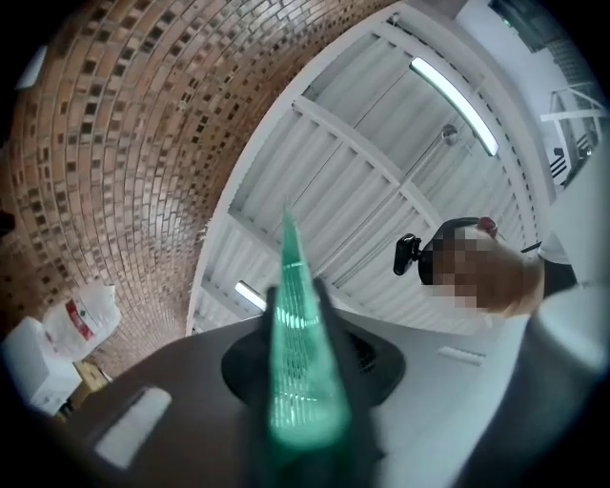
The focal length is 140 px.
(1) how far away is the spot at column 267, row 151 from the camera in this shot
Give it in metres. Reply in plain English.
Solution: The spot at column 267, row 151 sits 1.48 metres from the camera.
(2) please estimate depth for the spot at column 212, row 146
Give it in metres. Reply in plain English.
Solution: The camera's distance to the spot at column 212, row 146 comes out to 0.78 metres.
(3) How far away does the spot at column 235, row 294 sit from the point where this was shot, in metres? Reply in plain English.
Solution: Measured from the camera, the spot at column 235, row 294 is 2.40 metres away.
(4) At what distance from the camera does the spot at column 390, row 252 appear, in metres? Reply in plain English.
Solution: The spot at column 390, row 252 is at a depth of 1.63 metres.
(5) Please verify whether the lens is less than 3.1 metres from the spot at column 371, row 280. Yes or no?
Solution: Yes
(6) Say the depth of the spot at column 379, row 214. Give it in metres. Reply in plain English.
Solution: Looking through the camera, the spot at column 379, row 214 is about 1.52 metres away.
